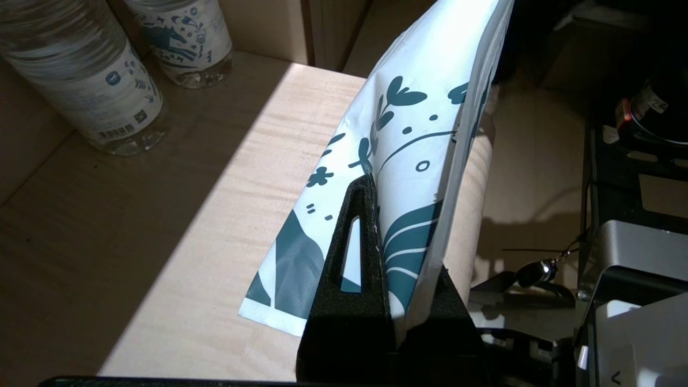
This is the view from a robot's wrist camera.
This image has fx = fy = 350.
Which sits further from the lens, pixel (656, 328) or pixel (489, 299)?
pixel (489, 299)
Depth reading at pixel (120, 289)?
~0.237 metres
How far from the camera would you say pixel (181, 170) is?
~0.288 metres
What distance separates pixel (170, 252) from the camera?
~0.251 metres
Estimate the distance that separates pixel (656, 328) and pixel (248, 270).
~0.302 metres
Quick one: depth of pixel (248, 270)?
~0.244 metres
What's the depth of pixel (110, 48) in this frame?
~0.231 metres
